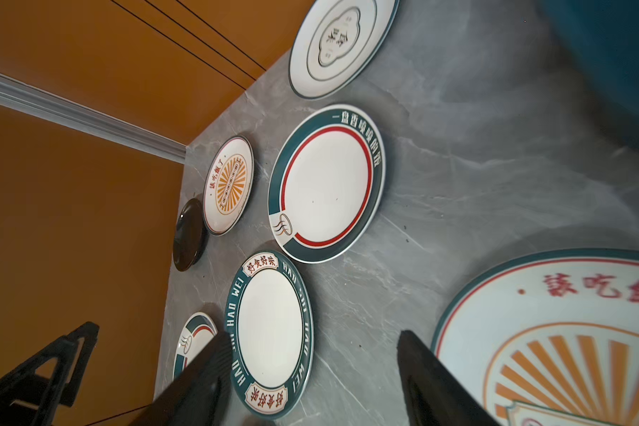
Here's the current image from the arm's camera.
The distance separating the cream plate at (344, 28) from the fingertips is three hundred seventy-one millimetres.
